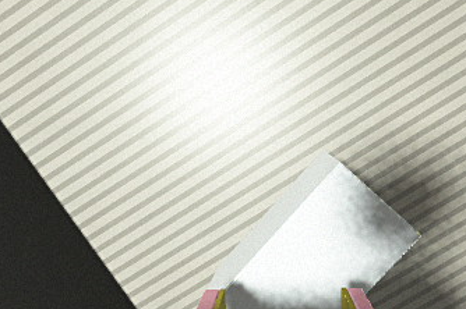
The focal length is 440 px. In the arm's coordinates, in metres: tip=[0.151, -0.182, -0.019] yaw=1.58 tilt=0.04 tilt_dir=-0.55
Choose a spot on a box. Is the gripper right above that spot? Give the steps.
Box: pixel (304, 267)
Going straight down, the gripper lands at: (283, 284)
Error right in the picture ≈ 0.009 m
Error up in the picture ≈ 0.008 m
Picture right, in the arm's axes = (cos(yaw), sin(yaw)) = (cos(1.58), sin(1.58)) = (-0.009, 1.000)
Picture up, in the arm's axes = (-sin(yaw), cos(yaw)) = (-1.000, -0.009)
Move = error right · picture right + error up · picture up = 0.009 · (-0.009, 1.000) + 0.008 · (-1.000, -0.009) = (-0.008, 0.009) m
New position = tip + move = (0.151, -0.182) + (-0.008, 0.009) = (0.143, -0.173) m
Length of the move = √((-0.008)² + 0.009²) = 0.012 m
Lined up (within 0.02 m)? 0.012 < 0.02, so yes
